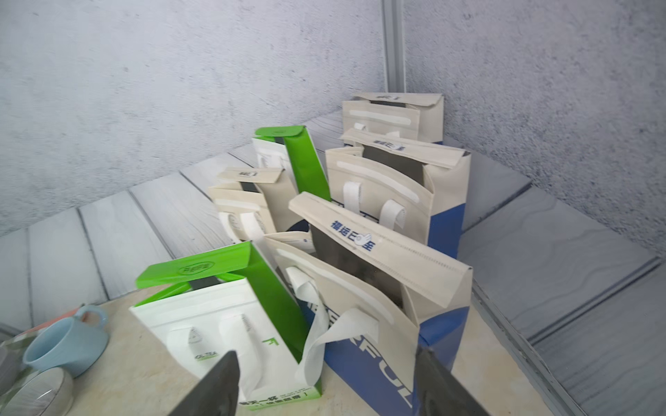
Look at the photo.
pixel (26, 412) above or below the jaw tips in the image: below
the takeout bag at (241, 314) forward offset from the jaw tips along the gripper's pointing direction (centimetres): 9.6
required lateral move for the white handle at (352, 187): right
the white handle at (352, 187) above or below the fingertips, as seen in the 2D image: above
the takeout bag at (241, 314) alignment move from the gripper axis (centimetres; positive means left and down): [8.3, 8.3]
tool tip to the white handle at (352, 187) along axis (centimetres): 24.9
